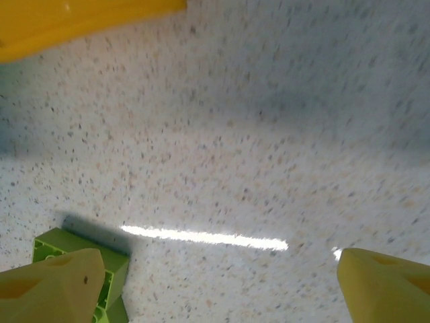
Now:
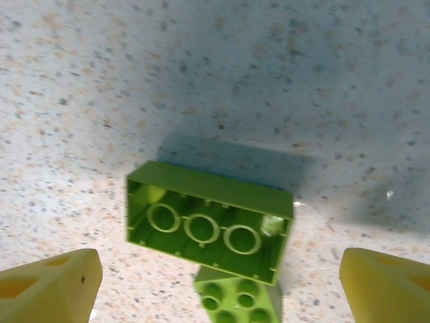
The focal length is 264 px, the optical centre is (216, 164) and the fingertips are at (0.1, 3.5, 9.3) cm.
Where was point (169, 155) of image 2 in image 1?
[69, 224]
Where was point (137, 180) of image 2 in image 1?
[42, 241]
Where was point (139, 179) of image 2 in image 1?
[42, 240]
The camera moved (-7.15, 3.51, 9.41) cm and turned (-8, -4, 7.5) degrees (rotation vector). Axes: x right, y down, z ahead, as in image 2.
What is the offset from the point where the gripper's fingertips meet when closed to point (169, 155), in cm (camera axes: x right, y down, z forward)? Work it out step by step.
Same point in image 1: (69, 224)
Lens distortion: small
With the camera's turn undone = (69, 224) rotated by (8, 4, -7.5) degrees = (102, 201)
Shift in x = 102 - 169 = -67 px
Pixels from centre = 102 - 216 = -114 px
Depth = (focal length · move right - pixels from centre · move ahead) / shift = (264 · (-7.15) - (-114) · 9.41) / (-67) = (-1887.6 - (-1072.74)) / (-67) = -814.86 / (-67) = 12.2 cm
Right of the camera = (x - centre x) · depth / focal length = (169 - 216) · 12.2 / 264 = -2.2 cm
Down from the camera = (y - centre y) · depth / focal length = (155 - 164) · 12.2 / 264 = -0.4 cm
From the fingertips = (right, down, depth) - fingertips = (-2.2, -0.4, 12.2) - (0.1, 3.5, 9.3) = (-2.3, -3.9, 2.9) cm
Would closing now pinch that exact spot? no
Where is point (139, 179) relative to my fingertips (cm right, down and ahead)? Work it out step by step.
Same point in image 1: (42, 240)
Lens distortion: small
With the camera's turn undone = (42, 240) rotated by (8, 4, -7.5) degrees = (81, 218)
Shift in x = 81 - 139 = -58 px
Pixels from centre = 81 - 216 = -135 px
Depth = (focal length · move right - pixels from centre · move ahead) / shift = (264 · (-7.15) - (-135) · 9.41) / (-58) = (-1887.6 - (-1270.35)) / (-58) = -617.25 / (-58) = 10.6 cm
Right of the camera = (x - centre x) · depth / focal length = (139 - 216) · 10.6 / 264 = -3.1 cm
Down from the camera = (y - centre y) · depth / focal length = (179 - 164) · 10.6 / 264 = 0.6 cm
From the fingertips = (right, down, depth) - fingertips = (-3.1, 0.6, 10.6) - (0.1, 3.5, 9.3) = (-3.2, -2.9, 1.3) cm
Would closing now pinch that exact spot? no
